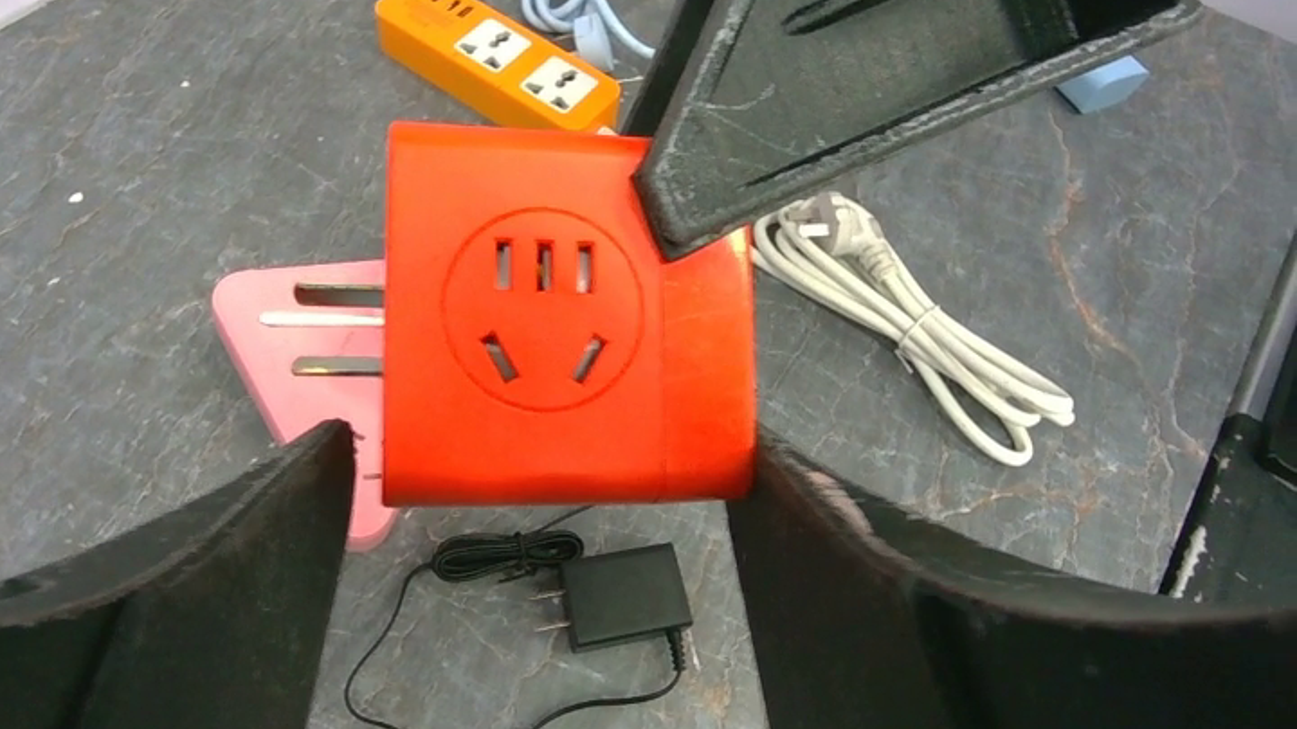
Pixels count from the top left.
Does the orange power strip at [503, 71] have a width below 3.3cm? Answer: no
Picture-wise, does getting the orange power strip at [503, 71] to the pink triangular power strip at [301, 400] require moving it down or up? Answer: down
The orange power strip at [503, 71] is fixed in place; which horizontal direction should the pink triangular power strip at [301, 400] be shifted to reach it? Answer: right
